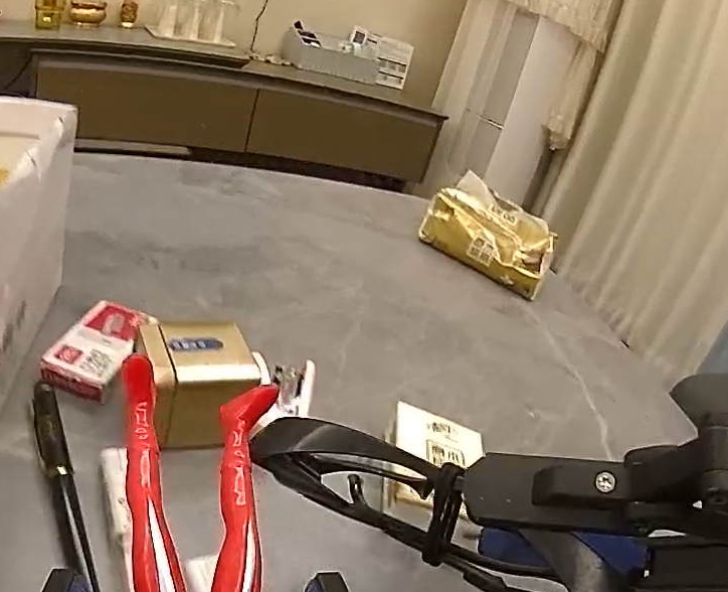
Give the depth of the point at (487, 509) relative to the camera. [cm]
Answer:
Around 15.3 cm.
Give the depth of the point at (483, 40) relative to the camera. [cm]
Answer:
Around 178.8 cm.
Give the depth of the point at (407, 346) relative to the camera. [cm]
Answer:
Around 44.3 cm.
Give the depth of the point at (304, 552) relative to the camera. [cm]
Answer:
Around 25.4 cm.
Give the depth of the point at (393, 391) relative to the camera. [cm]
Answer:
Around 38.7 cm.
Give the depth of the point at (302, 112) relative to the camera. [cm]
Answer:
Around 165.0 cm.
